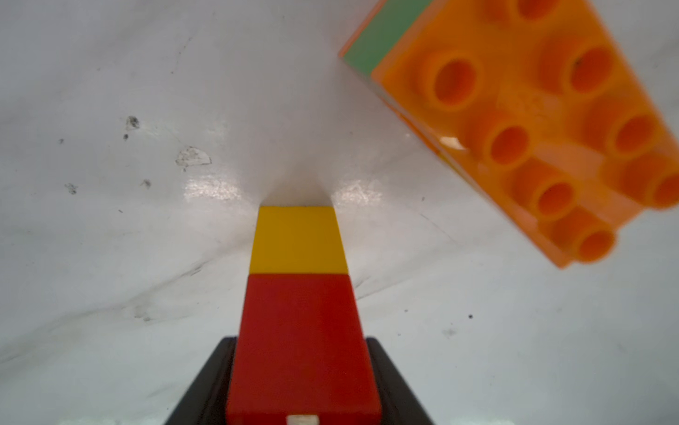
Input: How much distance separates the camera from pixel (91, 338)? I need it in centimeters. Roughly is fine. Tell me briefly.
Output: Pixel (91, 338) lies at roughly 15cm from the camera.
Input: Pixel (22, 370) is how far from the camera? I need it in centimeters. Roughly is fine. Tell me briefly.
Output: The estimated depth of pixel (22, 370) from the camera is 15cm.
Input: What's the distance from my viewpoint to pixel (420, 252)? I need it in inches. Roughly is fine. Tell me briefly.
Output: From where the picture was taken, pixel (420, 252) is about 6in away.
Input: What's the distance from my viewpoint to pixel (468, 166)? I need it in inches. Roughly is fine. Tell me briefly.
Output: The z-distance from the camera to pixel (468, 166) is 3in.
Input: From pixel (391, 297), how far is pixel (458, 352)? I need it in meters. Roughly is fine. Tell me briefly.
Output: From pixel (391, 297) to pixel (458, 352) it is 0.06m.
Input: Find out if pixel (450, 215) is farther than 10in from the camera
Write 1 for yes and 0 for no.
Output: 0
